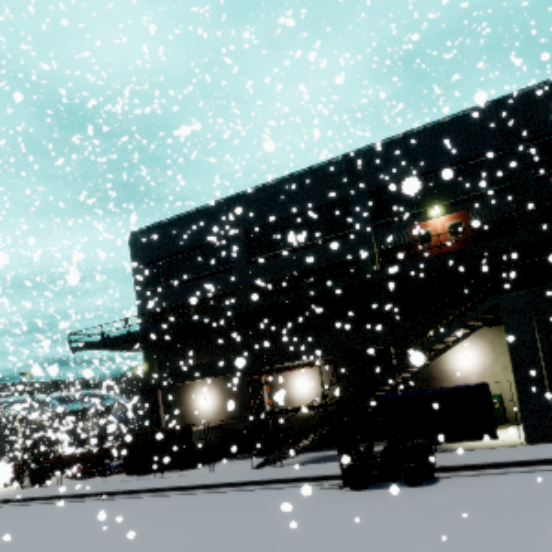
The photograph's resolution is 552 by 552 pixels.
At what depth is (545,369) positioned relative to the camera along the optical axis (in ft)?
60.1

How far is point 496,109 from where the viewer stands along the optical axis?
1098 inches

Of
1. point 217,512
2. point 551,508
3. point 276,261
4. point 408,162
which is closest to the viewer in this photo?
point 551,508

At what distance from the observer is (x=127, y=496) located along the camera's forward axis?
22.4m

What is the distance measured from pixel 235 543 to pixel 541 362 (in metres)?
11.6

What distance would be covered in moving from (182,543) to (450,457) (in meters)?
9.11

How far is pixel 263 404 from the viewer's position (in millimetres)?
32997

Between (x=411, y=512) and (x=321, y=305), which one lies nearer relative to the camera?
(x=411, y=512)

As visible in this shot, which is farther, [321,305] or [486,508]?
[321,305]

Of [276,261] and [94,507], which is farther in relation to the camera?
[276,261]

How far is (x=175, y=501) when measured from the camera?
19591 millimetres

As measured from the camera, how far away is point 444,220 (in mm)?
28721

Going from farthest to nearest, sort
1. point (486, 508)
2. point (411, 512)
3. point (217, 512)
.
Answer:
1. point (217, 512)
2. point (411, 512)
3. point (486, 508)

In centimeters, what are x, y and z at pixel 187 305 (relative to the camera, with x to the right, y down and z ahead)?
(-538, 203, 3692)

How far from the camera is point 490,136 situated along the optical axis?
28056 mm

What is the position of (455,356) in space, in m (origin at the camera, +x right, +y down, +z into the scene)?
(8.76, 4.02, 27.72)

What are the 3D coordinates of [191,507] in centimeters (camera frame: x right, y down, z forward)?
(-260, 730, 1788)

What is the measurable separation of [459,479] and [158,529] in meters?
8.23

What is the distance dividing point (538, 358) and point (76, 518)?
16.2m

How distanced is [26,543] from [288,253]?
20785mm

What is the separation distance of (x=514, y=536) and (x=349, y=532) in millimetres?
3420

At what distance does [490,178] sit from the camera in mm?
27944

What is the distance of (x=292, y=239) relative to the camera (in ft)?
30.0
